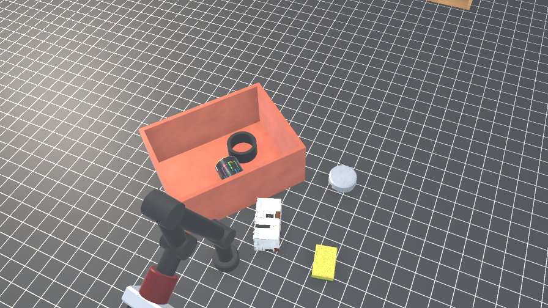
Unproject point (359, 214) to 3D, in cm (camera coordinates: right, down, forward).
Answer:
(25.4, 18.0, 136.8)

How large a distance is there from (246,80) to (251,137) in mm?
315

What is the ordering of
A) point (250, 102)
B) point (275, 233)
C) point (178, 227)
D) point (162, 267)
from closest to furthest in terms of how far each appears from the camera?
point (178, 227) → point (162, 267) → point (275, 233) → point (250, 102)

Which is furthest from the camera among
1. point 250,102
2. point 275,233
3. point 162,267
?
point 250,102

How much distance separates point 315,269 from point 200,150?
56.0 centimetres

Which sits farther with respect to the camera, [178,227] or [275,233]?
[275,233]

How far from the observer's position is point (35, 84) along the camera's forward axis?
174.8cm

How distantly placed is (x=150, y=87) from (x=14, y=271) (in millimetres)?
761

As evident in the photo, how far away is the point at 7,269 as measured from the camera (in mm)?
1297

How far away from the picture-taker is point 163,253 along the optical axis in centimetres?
100.5

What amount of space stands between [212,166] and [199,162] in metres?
0.046

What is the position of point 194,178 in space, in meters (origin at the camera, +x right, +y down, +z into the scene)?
(-0.250, 0.078, 1.461)

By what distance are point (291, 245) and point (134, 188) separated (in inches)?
20.76

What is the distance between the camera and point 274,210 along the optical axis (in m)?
1.298

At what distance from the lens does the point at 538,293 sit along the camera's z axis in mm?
1212

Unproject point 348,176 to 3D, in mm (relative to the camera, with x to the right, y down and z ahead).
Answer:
(226, 68, 1410)

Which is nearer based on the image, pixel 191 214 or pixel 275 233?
pixel 191 214

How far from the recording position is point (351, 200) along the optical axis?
1.399 m

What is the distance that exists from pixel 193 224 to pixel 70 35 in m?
1.335

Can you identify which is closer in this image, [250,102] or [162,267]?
[162,267]

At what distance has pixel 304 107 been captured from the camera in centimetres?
163.4

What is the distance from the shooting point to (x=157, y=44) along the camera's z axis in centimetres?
186.4

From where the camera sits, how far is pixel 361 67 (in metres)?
1.748
